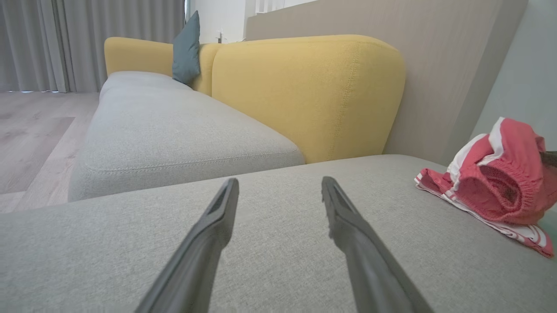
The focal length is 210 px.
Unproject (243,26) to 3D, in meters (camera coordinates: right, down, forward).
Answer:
(-0.272, -1.070, 1.608)

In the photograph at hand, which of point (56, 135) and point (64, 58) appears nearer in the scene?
point (56, 135)

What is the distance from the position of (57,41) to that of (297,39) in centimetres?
315.1

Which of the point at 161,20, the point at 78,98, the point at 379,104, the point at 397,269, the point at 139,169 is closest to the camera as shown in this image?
the point at 397,269

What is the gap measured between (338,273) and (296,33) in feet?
4.191

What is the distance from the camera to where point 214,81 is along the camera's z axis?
1354 millimetres

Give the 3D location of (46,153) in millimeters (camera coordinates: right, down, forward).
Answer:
(-1220, -65, 1059)

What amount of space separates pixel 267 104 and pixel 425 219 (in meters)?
0.714

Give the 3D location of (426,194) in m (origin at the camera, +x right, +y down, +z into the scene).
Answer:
(0.248, 0.047, 0.350)

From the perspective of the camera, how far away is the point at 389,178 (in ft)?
1.305

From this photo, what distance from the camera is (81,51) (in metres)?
2.465

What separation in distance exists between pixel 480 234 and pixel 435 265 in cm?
12.6

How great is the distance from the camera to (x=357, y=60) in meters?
0.566

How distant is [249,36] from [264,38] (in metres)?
0.223

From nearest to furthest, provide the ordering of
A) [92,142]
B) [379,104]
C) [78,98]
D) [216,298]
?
1. [216,298]
2. [92,142]
3. [379,104]
4. [78,98]

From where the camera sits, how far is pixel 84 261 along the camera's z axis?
163 millimetres

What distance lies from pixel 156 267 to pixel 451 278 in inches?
10.35

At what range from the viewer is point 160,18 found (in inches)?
109.08

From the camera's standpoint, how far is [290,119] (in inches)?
29.57

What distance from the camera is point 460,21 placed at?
58.3 cm

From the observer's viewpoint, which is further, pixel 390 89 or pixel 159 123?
pixel 390 89

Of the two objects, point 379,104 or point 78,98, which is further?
point 78,98

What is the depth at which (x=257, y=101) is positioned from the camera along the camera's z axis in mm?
931
